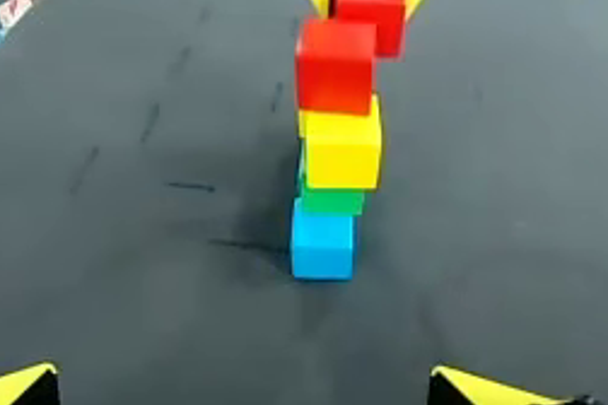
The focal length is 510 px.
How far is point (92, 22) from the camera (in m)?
0.461
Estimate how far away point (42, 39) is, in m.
0.457
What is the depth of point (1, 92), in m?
0.408
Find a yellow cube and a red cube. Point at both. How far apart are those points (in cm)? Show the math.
Yellow cube: at (343, 143), depth ≈ 20.2 cm
Red cube: at (331, 47), depth ≈ 19.3 cm
Gap across the image ≈ 3.8 cm
Depth gap = 20.2 - 19.3 = 0.9 cm
Straight-line distance = √(gap across the image² + depth gap²) = √(3.8² + 0.9²) = 3.9 cm
